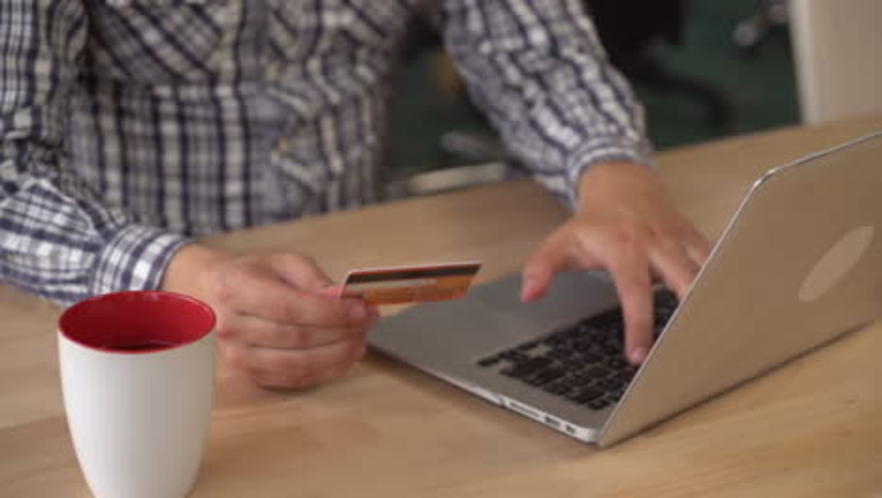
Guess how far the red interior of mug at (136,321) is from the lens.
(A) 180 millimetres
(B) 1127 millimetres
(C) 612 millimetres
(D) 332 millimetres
B
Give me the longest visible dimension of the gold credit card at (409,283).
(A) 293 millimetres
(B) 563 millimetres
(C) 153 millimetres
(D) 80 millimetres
D
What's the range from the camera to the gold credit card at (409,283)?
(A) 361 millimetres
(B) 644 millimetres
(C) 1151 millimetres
C
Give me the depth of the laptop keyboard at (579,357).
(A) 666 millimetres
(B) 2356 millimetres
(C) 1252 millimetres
C
